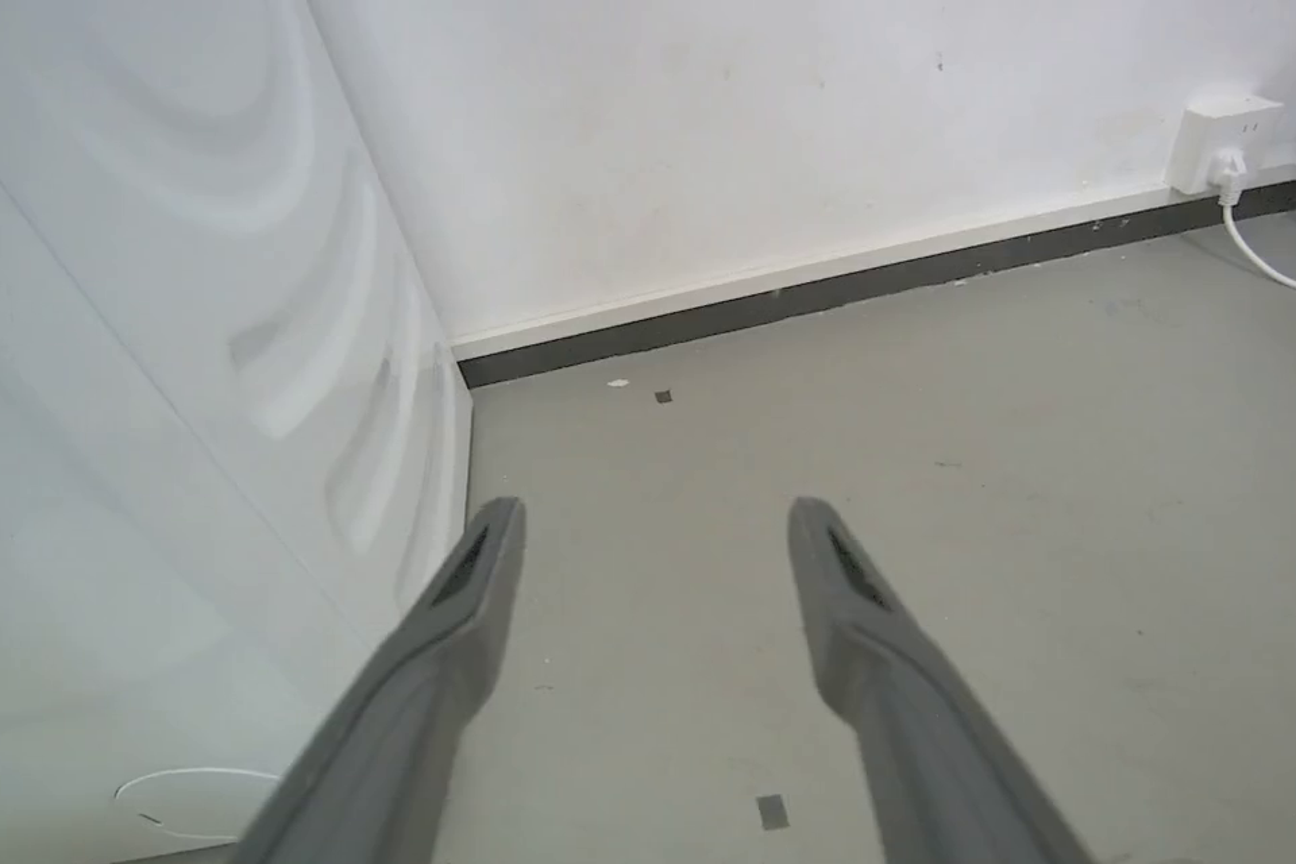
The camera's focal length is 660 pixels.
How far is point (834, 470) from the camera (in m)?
0.636
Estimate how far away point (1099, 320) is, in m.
0.723
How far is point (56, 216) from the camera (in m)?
0.222
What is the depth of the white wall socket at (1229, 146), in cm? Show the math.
True size ≈ 9.4 cm
Endpoints: (1179, 132), (1261, 156)
Size in the image = √((1261 − 1179)² + (156 − 132)²) = 85 px
Distance from the camera = focal length × true size / size in the image = 660 × 9.4 / 85 = 73.0 cm
